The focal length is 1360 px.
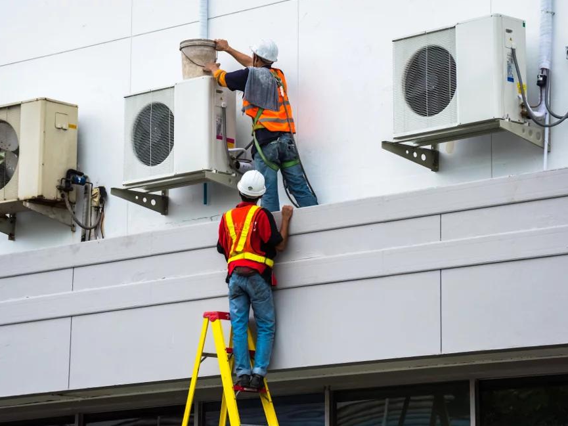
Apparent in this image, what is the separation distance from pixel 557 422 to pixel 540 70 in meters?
2.86

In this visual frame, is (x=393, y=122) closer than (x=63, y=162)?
Yes

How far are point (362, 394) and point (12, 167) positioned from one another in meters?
4.52

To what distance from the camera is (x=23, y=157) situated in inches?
544

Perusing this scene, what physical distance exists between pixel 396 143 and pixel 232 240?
169 centimetres

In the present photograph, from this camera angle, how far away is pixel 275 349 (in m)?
11.3

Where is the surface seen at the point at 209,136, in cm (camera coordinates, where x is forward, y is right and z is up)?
(1253, -68, 71)

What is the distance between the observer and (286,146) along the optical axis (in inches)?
480

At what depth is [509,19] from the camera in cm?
1102

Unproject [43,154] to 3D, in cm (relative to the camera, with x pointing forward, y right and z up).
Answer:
(1373, -244, 59)

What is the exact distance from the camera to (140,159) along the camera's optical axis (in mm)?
13027

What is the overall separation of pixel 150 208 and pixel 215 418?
2.18m

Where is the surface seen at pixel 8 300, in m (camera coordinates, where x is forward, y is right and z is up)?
(13.02, -2.65, -0.85)

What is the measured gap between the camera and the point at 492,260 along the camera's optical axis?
33.7ft

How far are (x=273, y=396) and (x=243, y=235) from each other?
2.06 metres

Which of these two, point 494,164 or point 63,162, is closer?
point 494,164

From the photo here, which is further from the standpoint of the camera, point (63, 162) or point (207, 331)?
point (63, 162)

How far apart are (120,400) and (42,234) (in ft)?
6.95

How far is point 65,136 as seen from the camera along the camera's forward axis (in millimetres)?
13984

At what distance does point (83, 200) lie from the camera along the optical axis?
1410cm

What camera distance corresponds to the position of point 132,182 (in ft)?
42.6
